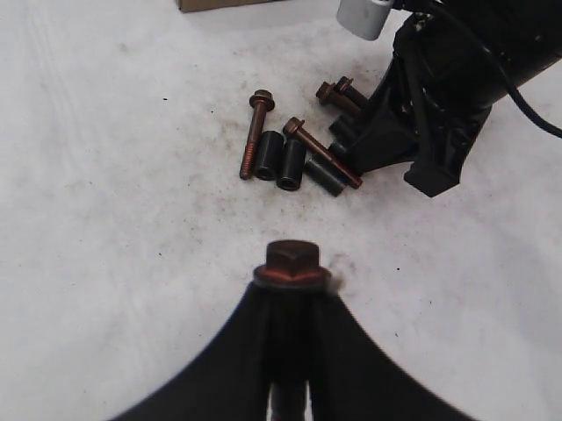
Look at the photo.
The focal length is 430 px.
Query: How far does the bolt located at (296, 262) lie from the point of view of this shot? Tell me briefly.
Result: Roughly 4.1 inches from the viewpoint.
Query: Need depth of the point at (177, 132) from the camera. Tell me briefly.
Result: Looks like 12.4 inches.
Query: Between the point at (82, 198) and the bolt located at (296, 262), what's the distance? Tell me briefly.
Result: Looks like 8.4 inches.
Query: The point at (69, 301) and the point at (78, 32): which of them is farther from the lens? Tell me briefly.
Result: the point at (78, 32)
